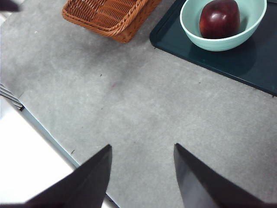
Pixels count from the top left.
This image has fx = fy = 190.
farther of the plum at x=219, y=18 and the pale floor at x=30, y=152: the pale floor
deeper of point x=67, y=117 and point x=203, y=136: point x=67, y=117
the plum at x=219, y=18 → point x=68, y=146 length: 33 centimetres
